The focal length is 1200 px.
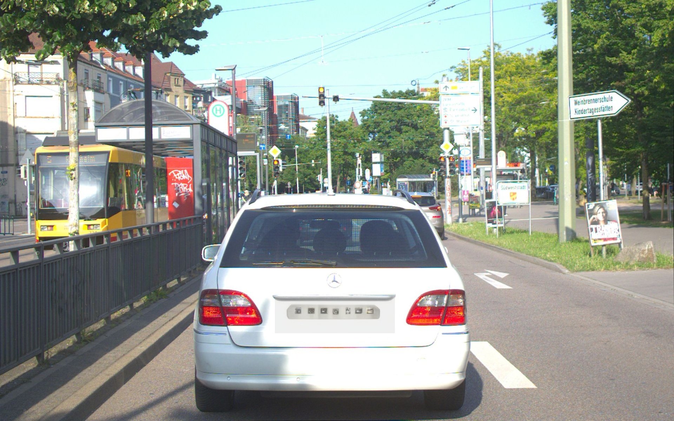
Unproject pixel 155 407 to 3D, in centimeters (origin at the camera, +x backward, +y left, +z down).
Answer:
(-832, 124, 138)

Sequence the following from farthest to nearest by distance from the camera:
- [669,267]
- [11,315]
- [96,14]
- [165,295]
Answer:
[669,267] > [165,295] > [96,14] > [11,315]

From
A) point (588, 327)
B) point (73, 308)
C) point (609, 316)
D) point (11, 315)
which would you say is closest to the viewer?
point (11, 315)

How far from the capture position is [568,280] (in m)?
20.7

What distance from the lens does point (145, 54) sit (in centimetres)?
1354

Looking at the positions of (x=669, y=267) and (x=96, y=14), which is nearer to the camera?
(x=96, y=14)

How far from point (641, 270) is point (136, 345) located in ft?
43.6

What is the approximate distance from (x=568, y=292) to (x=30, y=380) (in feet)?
36.8

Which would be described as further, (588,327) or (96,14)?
(588,327)

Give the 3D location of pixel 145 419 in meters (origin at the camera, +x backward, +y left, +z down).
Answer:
(-7.94, 1.25, 1.40)

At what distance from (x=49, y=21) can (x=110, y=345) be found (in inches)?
146

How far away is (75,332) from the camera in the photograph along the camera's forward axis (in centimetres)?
1038

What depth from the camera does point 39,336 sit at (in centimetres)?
917

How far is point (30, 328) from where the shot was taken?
8877mm

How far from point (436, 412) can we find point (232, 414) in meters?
1.32

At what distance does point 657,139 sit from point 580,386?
33001 mm

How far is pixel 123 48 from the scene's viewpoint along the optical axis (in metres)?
12.8

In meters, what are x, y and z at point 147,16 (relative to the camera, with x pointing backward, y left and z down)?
(-12.50, 1.94, -1.96)

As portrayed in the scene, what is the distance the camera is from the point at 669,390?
9.17 meters

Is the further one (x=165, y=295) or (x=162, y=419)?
(x=165, y=295)

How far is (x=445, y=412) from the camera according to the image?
7754mm

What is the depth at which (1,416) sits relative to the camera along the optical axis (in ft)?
24.1

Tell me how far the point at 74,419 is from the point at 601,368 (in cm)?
483
